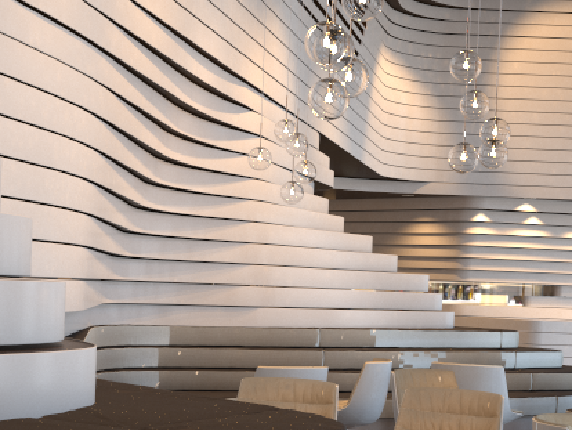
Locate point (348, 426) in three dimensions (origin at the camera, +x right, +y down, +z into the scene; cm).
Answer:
(45, 152, 867)

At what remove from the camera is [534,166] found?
18.2 metres

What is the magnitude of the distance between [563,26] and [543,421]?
1415 cm

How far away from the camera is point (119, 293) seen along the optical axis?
9454 mm

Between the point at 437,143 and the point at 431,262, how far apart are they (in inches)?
78.6

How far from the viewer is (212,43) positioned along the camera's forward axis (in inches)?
349

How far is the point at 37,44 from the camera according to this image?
592cm

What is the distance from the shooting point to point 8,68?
559 centimetres

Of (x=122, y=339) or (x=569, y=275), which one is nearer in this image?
(x=122, y=339)

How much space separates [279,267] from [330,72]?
18.0 feet

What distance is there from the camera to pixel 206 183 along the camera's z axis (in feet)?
32.2

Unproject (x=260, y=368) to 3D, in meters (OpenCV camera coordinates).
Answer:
(-0.16, 0.96, 7.61)

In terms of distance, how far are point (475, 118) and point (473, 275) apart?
476 inches

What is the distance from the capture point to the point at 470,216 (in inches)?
728

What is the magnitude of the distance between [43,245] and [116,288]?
11.4 ft

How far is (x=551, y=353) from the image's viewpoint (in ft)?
39.3

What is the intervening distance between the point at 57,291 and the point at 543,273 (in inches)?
670

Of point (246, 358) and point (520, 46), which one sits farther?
point (520, 46)

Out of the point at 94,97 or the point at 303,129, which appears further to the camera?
the point at 303,129

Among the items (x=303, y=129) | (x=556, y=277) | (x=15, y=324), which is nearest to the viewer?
(x=15, y=324)

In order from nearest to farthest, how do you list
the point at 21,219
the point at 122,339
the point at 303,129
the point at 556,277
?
the point at 21,219
the point at 122,339
the point at 303,129
the point at 556,277

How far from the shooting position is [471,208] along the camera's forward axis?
721 inches

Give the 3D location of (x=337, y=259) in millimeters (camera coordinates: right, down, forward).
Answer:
(480, 415, 11318)
